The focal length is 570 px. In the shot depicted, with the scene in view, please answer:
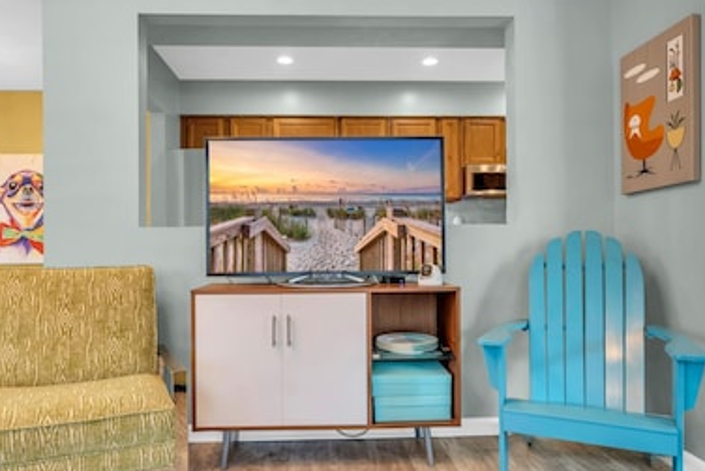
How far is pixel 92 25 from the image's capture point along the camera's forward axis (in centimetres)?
278

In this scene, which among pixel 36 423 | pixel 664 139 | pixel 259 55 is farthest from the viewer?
pixel 259 55

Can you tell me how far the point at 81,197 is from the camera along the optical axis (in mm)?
2744

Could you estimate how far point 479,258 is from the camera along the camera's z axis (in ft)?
9.55

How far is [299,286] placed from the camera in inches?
102

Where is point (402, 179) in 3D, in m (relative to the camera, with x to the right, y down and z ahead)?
(0.23, -0.26, 2.67)

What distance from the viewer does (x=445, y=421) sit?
2.46 meters

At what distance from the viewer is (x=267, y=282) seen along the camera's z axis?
2833 millimetres

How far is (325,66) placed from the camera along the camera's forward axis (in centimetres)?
446

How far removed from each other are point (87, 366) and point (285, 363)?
0.83 m

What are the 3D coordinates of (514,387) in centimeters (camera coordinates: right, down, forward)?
(83, 79, 292)

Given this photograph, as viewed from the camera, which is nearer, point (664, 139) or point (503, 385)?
point (503, 385)

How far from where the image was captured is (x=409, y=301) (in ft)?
9.33

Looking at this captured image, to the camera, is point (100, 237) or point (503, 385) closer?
point (503, 385)

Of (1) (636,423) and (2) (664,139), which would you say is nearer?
(1) (636,423)

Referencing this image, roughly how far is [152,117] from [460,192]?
8.56 feet

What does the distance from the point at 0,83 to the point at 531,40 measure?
4.70m

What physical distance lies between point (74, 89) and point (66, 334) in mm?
1226

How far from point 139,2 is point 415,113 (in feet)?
8.99

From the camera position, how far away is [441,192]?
2677 mm

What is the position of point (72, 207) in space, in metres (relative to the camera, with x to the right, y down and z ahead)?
(-1.38, -0.14, 2.74)

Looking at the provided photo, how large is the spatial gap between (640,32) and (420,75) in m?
2.25

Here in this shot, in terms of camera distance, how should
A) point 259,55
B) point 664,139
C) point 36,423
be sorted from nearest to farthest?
1. point 36,423
2. point 664,139
3. point 259,55
